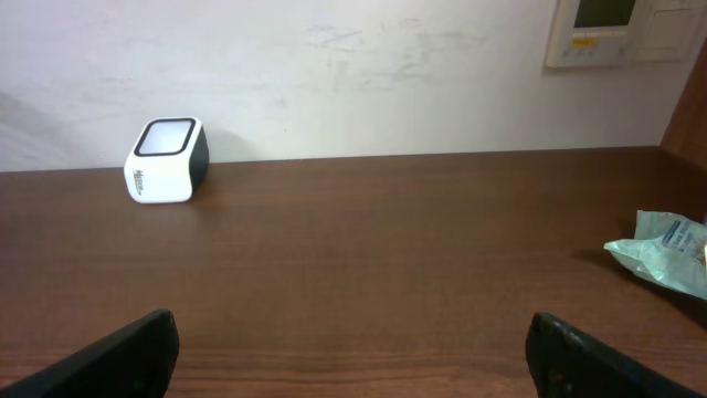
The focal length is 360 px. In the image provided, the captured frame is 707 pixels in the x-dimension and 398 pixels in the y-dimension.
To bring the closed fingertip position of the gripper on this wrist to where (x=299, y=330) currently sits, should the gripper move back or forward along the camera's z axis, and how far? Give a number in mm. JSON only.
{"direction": "forward", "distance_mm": 210}

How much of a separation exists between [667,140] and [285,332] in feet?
2.39

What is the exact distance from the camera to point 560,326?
0.267 feet

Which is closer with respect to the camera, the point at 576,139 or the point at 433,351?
the point at 433,351

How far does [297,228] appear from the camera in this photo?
444 mm

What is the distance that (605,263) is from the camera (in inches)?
14.55

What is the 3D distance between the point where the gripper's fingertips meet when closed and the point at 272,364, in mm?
213

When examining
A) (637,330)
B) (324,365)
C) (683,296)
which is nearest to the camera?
(324,365)

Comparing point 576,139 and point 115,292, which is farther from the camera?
point 576,139

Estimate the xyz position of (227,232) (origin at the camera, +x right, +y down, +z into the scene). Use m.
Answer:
(-0.151, 0.043, 0.439)

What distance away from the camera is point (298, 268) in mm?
377

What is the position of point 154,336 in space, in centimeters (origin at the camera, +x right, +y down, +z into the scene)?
(-4.6, 3.3, 8.4)

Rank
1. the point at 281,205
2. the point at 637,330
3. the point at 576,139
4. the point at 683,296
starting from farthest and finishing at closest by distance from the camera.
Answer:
the point at 576,139 > the point at 281,205 > the point at 683,296 > the point at 637,330

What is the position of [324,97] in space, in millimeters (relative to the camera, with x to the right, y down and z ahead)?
(-43, -163, 587)

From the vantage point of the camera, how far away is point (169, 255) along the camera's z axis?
1.318 feet

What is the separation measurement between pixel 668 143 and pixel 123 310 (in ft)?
2.80

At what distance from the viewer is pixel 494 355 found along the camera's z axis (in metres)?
0.28

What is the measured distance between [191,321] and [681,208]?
59.5 cm

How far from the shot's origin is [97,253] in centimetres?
40.8

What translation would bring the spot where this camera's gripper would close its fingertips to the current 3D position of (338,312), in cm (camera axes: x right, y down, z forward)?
(-1.0, 6.8, 22.6)

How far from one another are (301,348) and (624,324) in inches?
10.74

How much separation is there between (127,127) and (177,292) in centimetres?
38.7

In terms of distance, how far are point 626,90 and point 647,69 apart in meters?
0.04

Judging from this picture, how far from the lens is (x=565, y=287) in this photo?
341 mm

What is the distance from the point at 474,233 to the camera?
1.383 feet

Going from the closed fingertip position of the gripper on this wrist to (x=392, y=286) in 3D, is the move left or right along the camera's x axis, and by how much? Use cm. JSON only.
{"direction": "right", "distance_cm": 4.1}

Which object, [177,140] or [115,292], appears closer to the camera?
[115,292]
